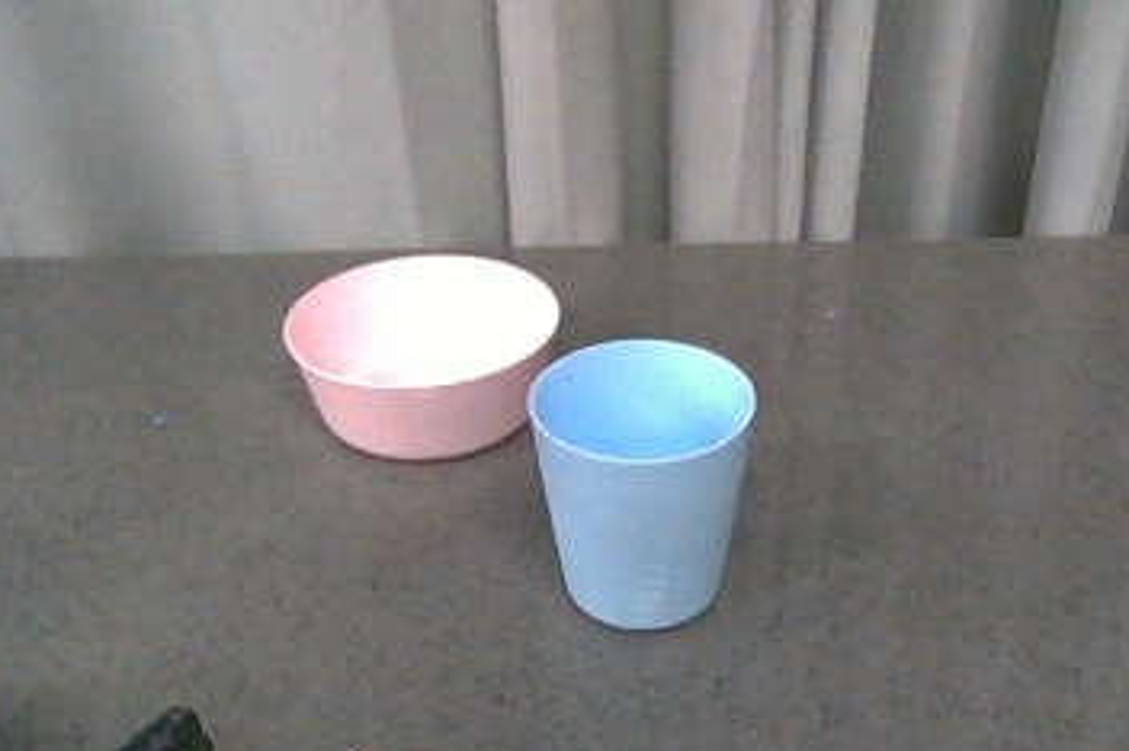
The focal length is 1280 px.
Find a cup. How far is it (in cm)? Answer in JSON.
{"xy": [639, 422], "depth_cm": 47.3}
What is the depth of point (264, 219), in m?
0.733
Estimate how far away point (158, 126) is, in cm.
70.4
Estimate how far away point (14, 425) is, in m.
0.572
